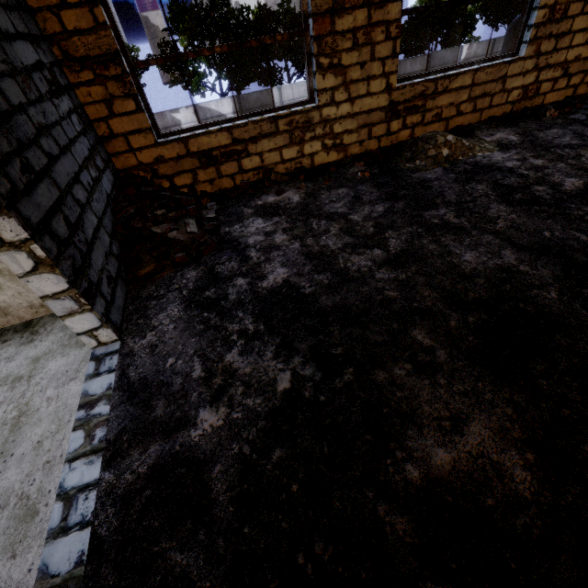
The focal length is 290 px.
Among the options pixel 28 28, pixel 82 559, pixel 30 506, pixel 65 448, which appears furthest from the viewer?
pixel 28 28

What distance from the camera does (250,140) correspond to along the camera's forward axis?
538cm

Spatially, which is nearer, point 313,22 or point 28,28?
point 28,28

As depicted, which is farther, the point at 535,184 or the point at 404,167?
the point at 404,167

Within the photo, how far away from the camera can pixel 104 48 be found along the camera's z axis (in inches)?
161

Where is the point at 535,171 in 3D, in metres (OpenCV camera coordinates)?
(3.83, -1.95, 4.66)

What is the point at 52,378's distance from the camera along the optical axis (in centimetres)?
296

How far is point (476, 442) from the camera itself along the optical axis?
2.03 m

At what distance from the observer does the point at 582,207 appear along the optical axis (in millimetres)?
3812

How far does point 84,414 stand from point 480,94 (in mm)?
8611

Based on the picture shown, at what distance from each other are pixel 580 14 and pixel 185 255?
8.91 metres

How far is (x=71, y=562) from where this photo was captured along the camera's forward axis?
1.85 meters

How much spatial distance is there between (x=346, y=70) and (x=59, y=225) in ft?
16.9

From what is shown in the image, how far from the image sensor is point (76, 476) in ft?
7.30

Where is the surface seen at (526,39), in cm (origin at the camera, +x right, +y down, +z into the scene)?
(463, -506, 584)

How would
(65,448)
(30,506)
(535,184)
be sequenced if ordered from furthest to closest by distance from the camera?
1. (535,184)
2. (65,448)
3. (30,506)

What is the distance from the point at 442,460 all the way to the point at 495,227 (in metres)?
3.08

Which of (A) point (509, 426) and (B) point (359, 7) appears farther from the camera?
(B) point (359, 7)

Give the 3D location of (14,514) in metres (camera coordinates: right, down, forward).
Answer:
(-2.00, 1.58, 2.11)

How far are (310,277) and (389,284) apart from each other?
899mm

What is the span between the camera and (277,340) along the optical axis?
114 inches

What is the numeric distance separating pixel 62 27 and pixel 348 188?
4.49 m

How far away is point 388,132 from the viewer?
20.0 ft
